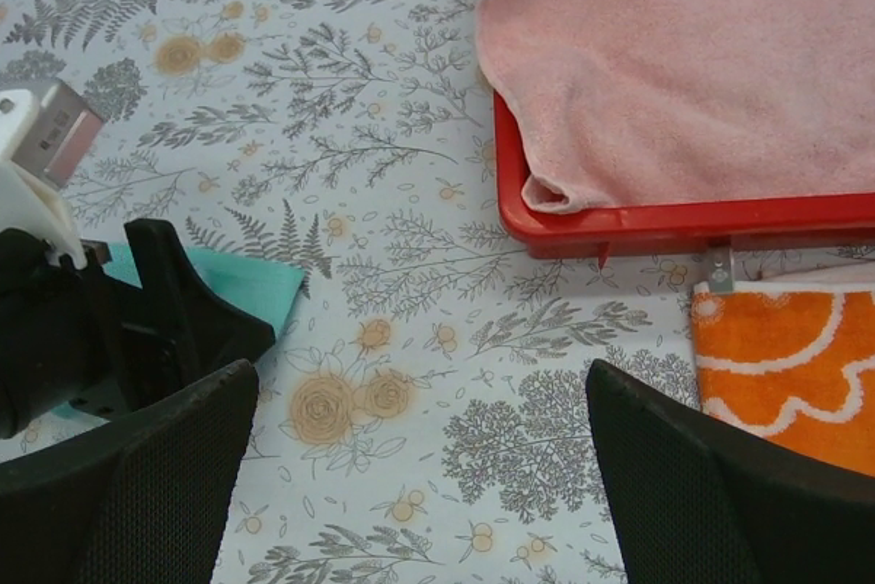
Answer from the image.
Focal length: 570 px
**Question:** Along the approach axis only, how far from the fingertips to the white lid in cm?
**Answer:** I don't see a white lid.

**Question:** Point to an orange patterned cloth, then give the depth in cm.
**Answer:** 795,366, 30.3 cm

